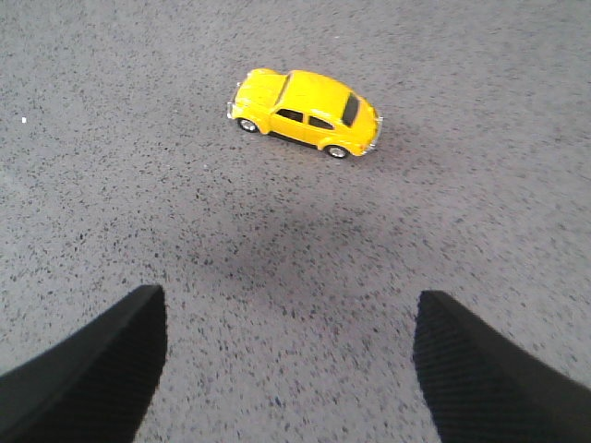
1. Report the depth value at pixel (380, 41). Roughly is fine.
About 38 cm from the camera.
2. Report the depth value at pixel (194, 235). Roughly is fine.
About 31 cm from the camera.
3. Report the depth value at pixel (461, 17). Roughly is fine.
About 39 cm from the camera.
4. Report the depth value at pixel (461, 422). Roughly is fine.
About 9 cm from the camera.
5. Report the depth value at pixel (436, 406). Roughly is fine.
About 10 cm from the camera.
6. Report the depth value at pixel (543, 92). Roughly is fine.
About 36 cm from the camera.
